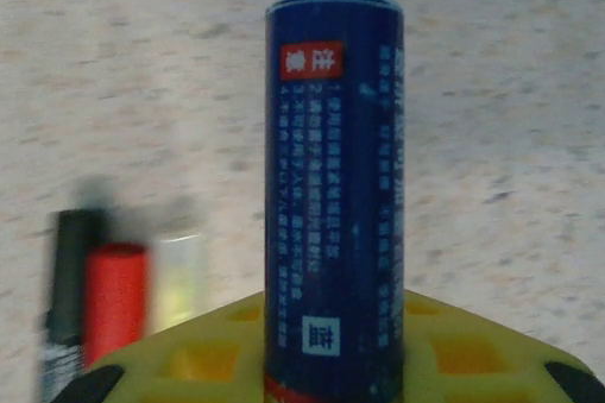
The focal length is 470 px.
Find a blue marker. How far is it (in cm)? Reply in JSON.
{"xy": [334, 361], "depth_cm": 5.6}
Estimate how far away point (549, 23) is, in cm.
13.8
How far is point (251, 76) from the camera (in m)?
0.149
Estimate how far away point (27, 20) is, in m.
0.157
